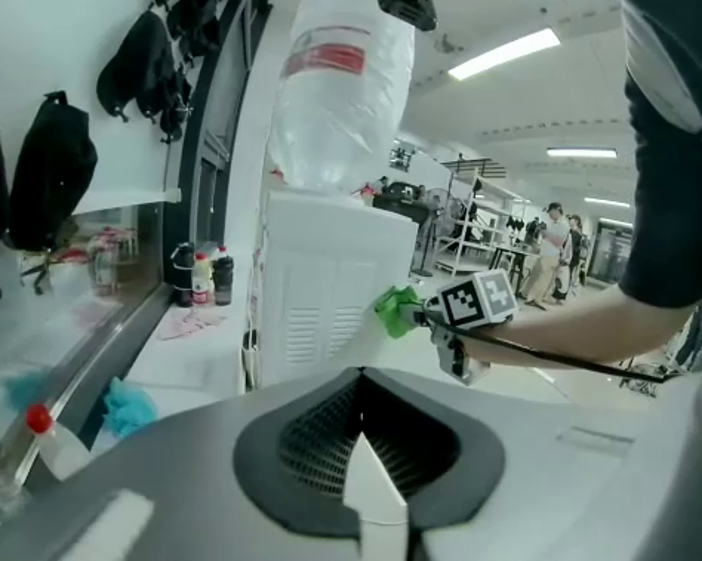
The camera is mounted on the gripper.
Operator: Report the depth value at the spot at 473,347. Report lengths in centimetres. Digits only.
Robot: 27.8
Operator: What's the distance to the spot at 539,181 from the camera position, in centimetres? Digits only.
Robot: 383.4
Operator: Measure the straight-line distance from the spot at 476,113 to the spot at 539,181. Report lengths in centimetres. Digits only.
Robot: 256.8
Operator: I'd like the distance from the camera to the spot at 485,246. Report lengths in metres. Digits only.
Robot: 3.661
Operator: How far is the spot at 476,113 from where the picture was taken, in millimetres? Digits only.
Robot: 2748
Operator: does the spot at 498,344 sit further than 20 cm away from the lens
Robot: yep
